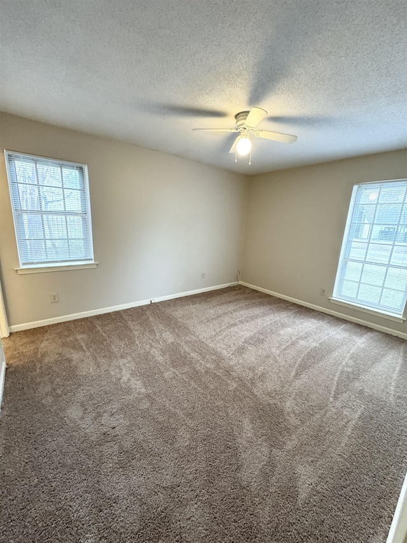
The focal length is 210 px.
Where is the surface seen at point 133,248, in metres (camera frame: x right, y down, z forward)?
(-1.11, -0.36, 3.41)

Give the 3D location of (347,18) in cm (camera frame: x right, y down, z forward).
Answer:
(73, -128, 108)

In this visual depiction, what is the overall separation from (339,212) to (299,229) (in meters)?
0.68

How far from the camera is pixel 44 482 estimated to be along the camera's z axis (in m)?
1.17

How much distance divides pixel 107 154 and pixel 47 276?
5.95 ft

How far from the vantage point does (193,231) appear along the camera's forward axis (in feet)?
13.3

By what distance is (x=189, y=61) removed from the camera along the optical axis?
1.44 metres

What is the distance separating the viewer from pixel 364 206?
126 inches

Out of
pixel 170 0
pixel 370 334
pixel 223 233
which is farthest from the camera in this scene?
pixel 223 233

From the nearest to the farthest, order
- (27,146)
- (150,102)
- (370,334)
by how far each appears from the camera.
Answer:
(150,102), (27,146), (370,334)

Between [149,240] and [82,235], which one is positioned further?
[149,240]

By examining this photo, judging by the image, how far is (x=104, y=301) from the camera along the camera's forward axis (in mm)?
3283

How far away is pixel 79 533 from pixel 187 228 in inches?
141

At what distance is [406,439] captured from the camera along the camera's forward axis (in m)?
1.53

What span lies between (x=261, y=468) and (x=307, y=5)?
97.8 inches

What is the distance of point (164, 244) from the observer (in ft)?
12.2

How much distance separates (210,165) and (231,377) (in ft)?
11.7

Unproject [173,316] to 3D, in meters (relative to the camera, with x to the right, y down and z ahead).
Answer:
(-0.46, 0.68, 3.28)

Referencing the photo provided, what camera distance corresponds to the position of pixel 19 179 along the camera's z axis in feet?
8.10

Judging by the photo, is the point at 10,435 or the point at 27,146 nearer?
the point at 10,435

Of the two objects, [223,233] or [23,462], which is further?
[223,233]

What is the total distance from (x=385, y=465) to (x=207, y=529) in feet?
3.86

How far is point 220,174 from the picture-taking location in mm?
4180
